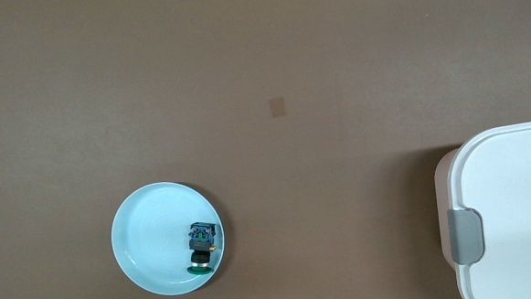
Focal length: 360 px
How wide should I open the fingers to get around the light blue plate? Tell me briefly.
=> About 0.186 m across.
